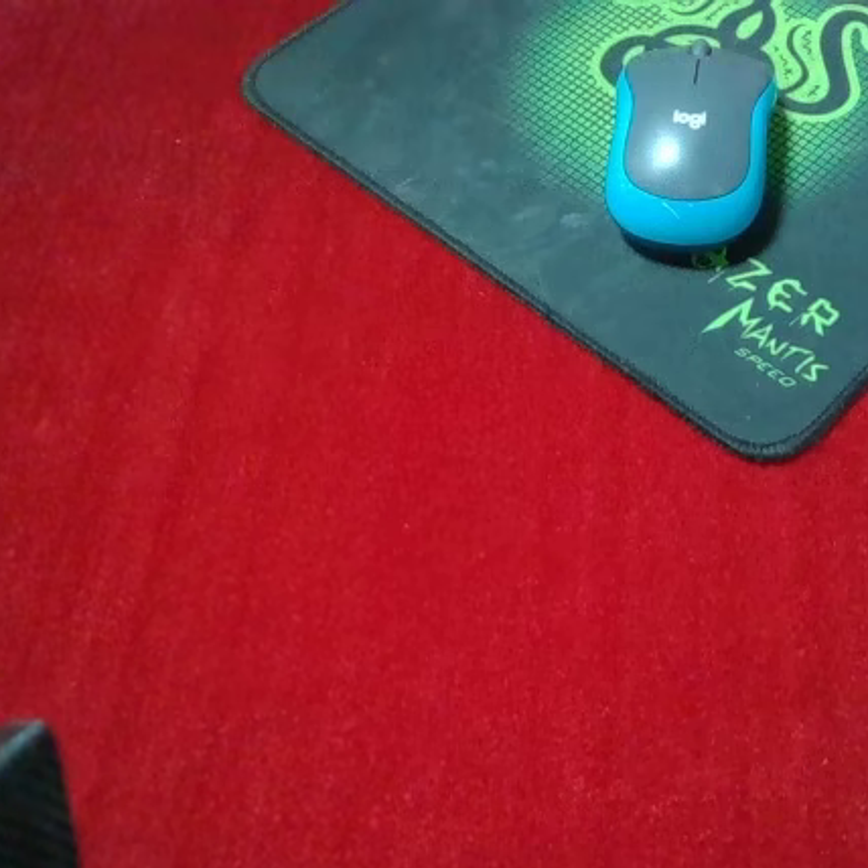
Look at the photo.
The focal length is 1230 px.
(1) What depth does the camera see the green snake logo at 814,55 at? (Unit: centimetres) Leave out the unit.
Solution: 48.4
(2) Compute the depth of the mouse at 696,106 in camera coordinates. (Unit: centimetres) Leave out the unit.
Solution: 42.3
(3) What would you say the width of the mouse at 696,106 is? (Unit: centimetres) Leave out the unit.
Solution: 5.2
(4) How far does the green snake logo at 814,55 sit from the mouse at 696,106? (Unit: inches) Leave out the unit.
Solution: 3.6
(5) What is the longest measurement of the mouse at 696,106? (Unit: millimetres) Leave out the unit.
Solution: 78
